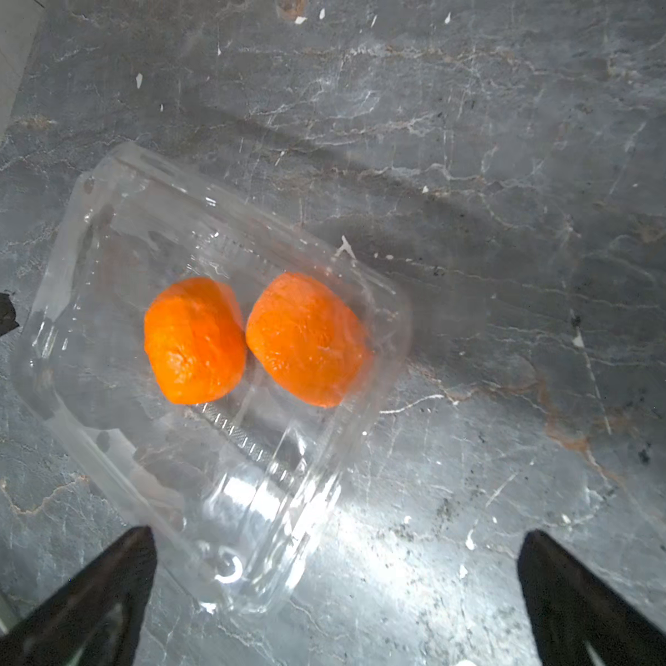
gripper-frame in-plane gripper move to the orange seen at <196, 343> (inches; positive means right and down) ... (-3, +0)
the container seen at <225, 473> side-to-side offset from the fingertips (inches; count right as positive) ... -3
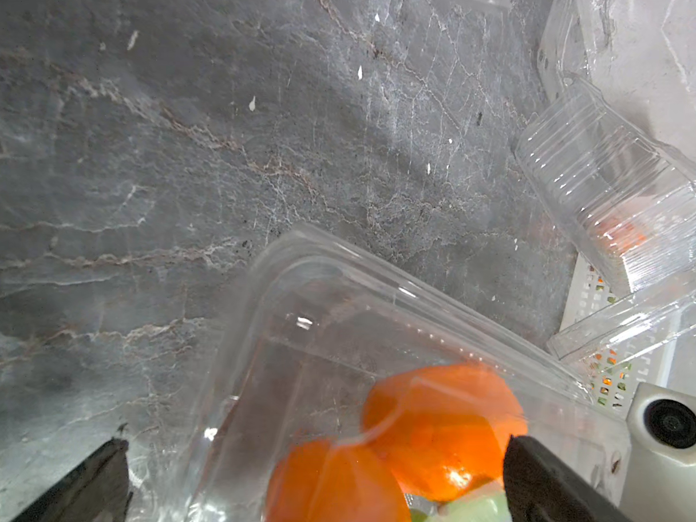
gripper-frame in-plane gripper move to the ribbed container seen at <636, 202> (inches; use signs: + is right and down) ... (+7, +0)
